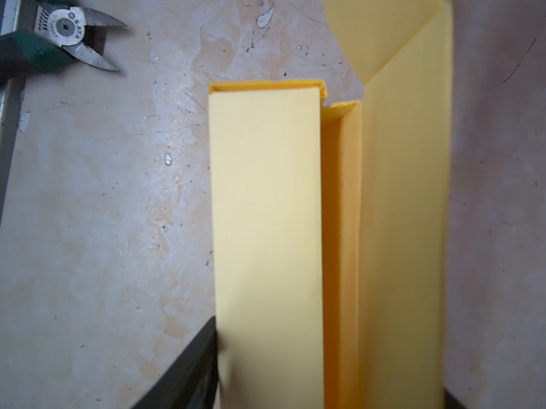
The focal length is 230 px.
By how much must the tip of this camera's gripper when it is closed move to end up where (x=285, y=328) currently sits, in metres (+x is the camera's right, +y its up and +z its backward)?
(-0.003, 0.007, 0.013)

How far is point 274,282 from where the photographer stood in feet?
0.267

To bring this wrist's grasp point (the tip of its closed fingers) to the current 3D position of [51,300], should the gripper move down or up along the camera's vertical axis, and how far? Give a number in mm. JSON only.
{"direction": "down", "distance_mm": 20}

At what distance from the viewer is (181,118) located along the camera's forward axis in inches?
7.11

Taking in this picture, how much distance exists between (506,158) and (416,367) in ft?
0.724

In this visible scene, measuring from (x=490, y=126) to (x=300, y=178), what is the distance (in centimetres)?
21.3

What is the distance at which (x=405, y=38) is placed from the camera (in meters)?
0.057

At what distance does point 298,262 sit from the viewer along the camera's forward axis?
0.080 m

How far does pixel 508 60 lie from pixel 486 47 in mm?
23

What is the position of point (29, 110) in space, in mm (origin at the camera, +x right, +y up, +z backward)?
(-174, 64, -181)

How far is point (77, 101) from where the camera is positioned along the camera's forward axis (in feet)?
0.590

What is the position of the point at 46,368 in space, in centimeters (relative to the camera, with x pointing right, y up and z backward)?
(-17.2, -11.7, -19.5)

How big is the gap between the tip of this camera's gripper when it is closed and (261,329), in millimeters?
18

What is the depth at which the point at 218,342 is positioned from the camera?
0.085 meters

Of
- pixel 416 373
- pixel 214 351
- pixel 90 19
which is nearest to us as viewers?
pixel 416 373

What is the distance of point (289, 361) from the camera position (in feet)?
0.273

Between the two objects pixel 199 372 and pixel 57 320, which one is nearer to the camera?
pixel 199 372

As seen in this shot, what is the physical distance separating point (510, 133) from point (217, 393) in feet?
0.905

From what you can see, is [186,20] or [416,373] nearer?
[416,373]

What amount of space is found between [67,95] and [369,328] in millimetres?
242

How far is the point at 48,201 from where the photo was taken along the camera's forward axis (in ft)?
0.609

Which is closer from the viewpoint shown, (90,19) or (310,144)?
(310,144)

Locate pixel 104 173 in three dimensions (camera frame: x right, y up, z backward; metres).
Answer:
(-0.126, 0.022, -0.184)

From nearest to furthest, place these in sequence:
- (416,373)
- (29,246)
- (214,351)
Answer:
(416,373)
(214,351)
(29,246)

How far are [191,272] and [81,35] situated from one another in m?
0.172

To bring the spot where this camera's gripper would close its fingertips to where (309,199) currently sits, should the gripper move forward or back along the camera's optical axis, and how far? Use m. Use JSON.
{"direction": "back", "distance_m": 0.017}

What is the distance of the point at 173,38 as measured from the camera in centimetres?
17.6
